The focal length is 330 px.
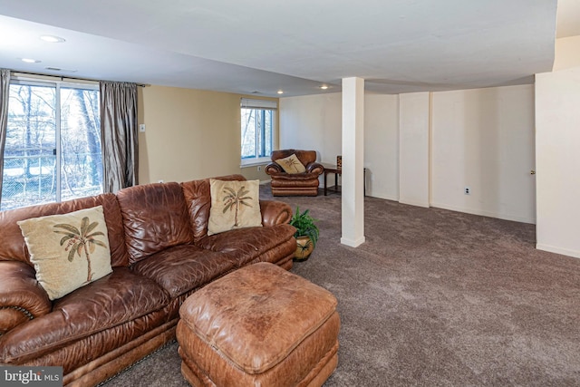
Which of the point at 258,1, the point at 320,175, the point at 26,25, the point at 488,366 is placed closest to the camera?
the point at 258,1

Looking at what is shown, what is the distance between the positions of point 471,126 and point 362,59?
3.27 metres

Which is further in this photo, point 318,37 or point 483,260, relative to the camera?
point 483,260

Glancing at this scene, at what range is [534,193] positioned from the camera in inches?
185

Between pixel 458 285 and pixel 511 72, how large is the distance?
232cm

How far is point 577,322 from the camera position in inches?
91.6

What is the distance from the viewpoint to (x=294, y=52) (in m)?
2.56

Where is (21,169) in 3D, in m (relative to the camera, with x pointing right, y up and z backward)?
(-3.69, 0.32, -4.56)

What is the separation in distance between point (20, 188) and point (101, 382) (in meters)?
4.10

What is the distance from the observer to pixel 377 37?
219 cm

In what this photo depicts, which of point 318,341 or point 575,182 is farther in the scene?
point 575,182

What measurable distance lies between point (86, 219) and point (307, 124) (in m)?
6.15

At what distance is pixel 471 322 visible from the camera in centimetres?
234

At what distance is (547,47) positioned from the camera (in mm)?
2473

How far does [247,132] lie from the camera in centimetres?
774

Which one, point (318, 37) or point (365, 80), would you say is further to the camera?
point (365, 80)

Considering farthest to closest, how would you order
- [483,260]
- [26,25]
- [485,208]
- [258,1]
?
[485,208], [483,260], [26,25], [258,1]

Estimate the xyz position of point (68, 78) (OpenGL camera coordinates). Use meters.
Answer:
(-3.21, 1.67, -4.80)

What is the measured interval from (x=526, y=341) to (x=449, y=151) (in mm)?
3951

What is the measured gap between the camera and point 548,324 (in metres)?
2.31

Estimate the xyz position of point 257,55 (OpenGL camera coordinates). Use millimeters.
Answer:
(-257, 1102, -2654)

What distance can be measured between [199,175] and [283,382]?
572 cm

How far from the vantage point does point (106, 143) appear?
5.22 m
